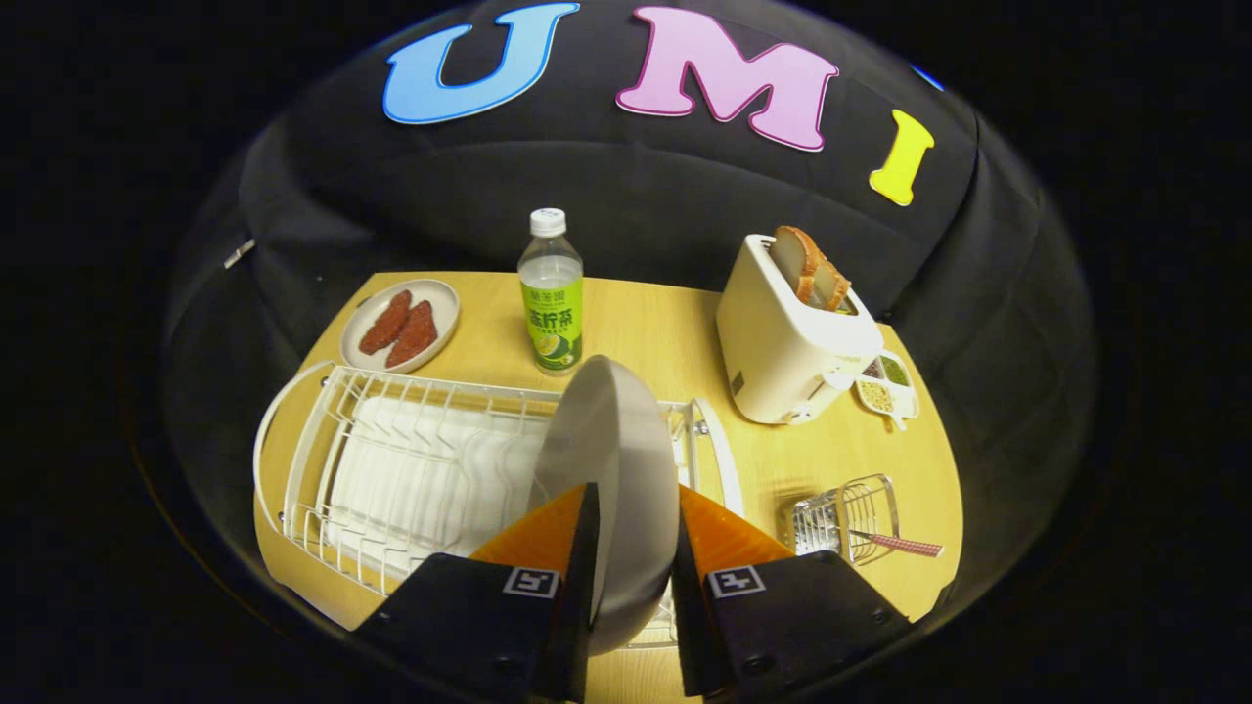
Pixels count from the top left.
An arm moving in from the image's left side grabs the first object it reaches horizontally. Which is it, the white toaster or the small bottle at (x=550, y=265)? the small bottle
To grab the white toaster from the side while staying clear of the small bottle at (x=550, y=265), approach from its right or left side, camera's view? right
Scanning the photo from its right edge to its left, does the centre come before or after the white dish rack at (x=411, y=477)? before
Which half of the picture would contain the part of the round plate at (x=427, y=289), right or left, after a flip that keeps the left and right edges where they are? left
